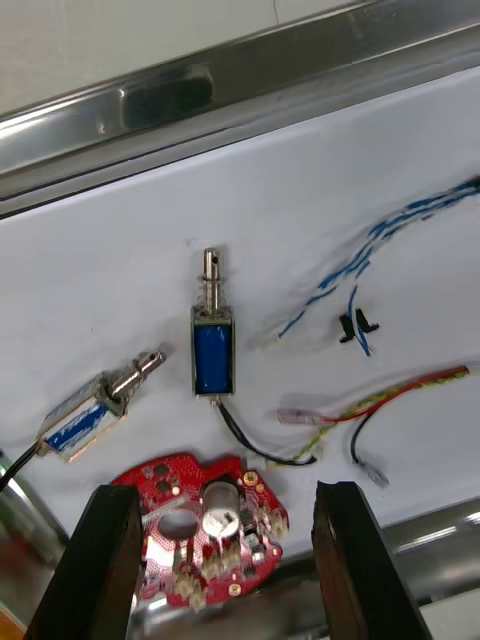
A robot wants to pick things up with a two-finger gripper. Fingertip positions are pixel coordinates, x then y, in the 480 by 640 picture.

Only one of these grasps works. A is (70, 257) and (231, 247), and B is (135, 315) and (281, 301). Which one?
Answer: B

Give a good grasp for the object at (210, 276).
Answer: [[158, 323], [262, 318]]

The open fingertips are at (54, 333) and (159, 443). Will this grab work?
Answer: Yes

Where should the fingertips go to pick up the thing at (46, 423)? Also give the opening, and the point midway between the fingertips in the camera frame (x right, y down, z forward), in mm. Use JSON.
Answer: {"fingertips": [[62, 366], [136, 428]], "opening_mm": 39, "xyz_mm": [-49, 33, 148]}

